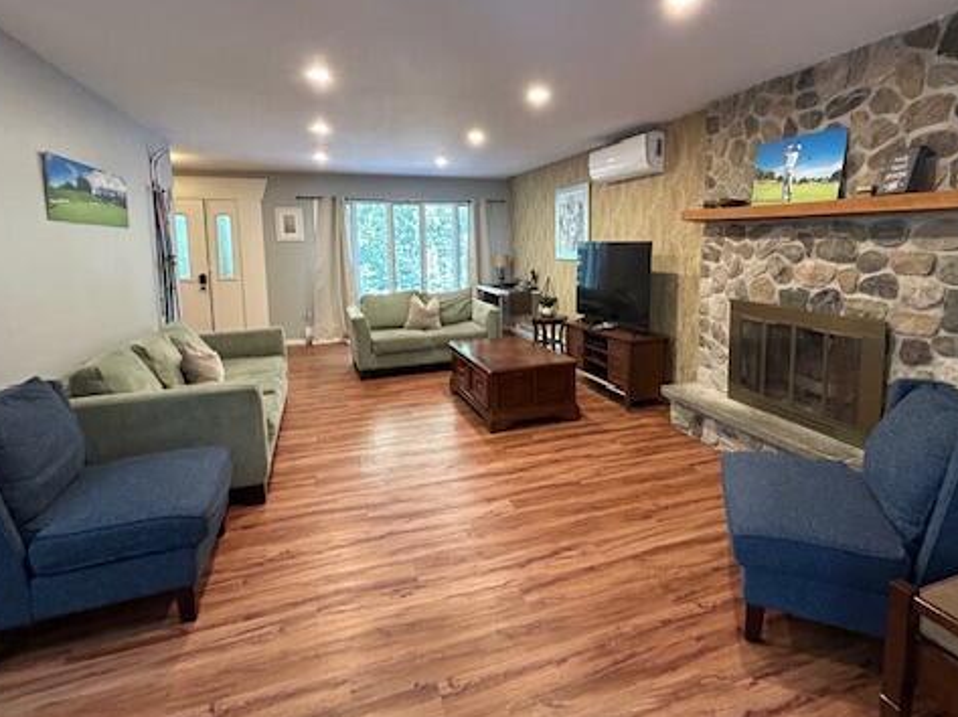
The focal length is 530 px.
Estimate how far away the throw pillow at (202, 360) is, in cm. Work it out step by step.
Edges: (180, 364), (223, 364)
Physical size ≈ 27.1 cm
Size in the image = 223 − 180 = 43 px
Distance from the camera = focal length × physical size / size in the image = 530 × 27.1 / 43 = 334.0 cm
